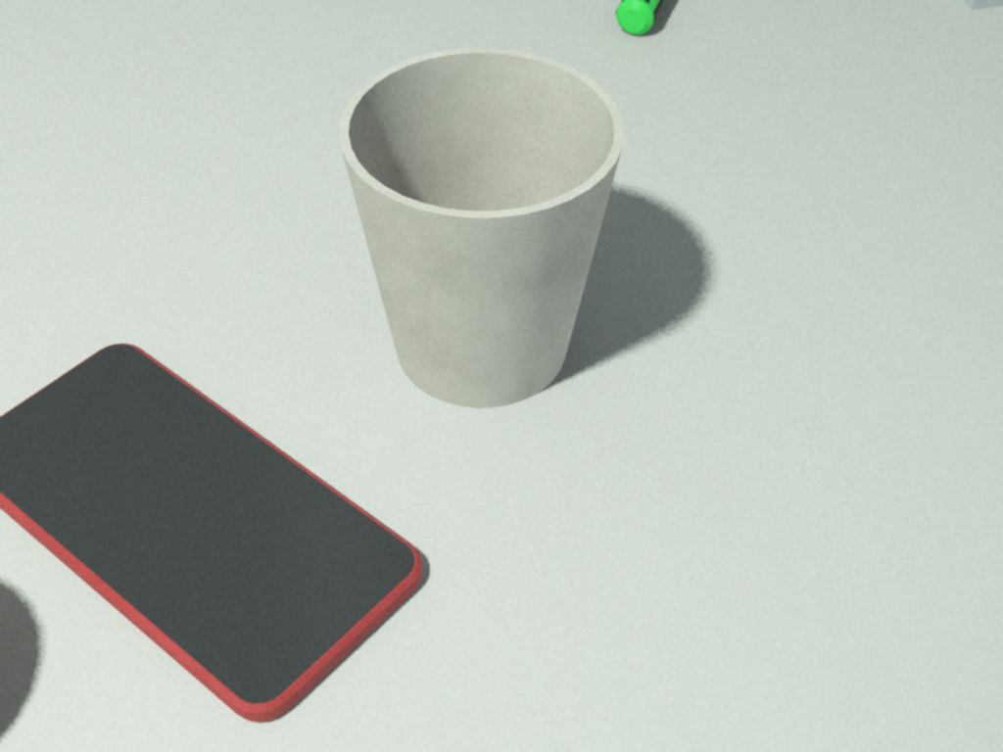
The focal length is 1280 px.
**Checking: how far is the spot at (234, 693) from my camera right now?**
35.7 cm.

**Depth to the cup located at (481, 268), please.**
38.2 cm.

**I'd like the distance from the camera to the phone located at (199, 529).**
39.5 cm.

